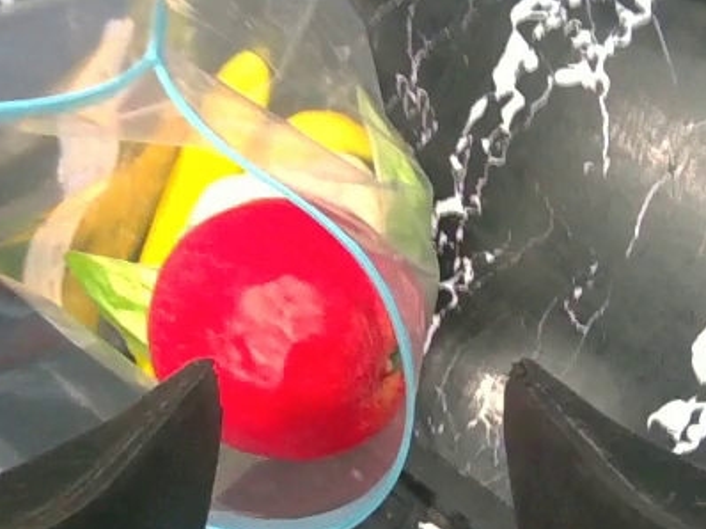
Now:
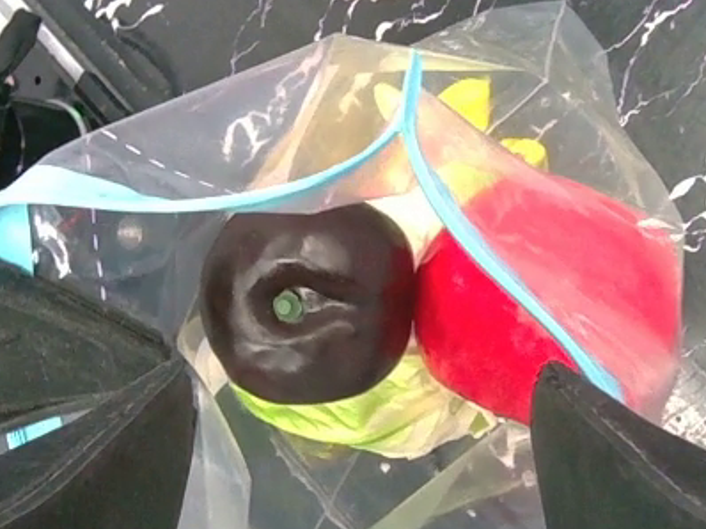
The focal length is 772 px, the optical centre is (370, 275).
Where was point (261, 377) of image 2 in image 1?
moved
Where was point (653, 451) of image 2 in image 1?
on the gripper
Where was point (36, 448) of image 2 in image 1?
on the gripper
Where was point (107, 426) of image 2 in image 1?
on the gripper
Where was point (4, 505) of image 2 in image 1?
on the gripper
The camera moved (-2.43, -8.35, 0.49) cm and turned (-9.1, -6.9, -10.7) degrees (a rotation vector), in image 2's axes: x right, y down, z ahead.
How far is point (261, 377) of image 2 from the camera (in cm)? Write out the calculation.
Match in image 1: it moved, so can't triangulate
Estimated depth ≈ 19.1 cm
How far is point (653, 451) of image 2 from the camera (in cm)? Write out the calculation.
Match in image 1: it moves with the camera, so can't triangulate
Estimated depth ≈ 9.7 cm
